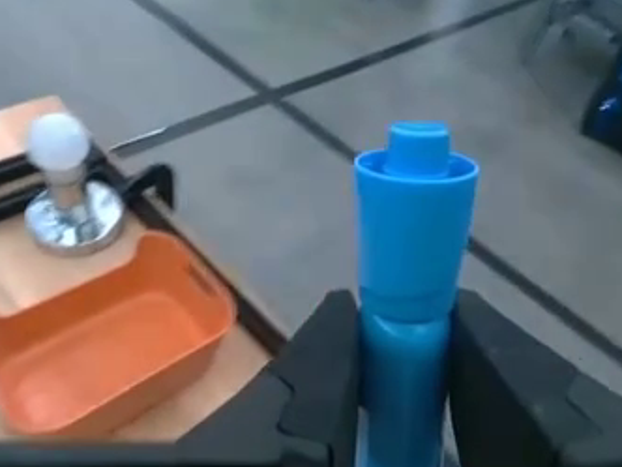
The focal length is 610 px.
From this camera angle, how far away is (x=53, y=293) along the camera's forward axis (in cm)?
64.4

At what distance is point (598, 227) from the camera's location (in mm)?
2359

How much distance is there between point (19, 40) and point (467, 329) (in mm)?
2899

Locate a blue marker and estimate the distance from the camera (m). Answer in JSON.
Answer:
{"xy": [409, 317], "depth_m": 0.095}

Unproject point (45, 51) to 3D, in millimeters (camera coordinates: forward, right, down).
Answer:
(2552, -1098, -755)

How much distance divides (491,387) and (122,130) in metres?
2.33

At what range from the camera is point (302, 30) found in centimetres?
311.3

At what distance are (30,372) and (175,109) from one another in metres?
1.97

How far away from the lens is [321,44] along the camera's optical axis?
3.05 m

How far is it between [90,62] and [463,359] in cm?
274.2

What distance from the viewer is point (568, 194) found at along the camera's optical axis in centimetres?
249.4

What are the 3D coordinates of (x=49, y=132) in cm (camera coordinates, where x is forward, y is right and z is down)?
(59.7, -25.3, -9.8)

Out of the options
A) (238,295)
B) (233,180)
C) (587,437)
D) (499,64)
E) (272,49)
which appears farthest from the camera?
(499,64)

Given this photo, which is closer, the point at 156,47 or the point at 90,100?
the point at 90,100

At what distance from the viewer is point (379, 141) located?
2.52 metres

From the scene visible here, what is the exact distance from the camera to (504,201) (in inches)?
93.55

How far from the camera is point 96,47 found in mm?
2649

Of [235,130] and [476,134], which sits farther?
[476,134]
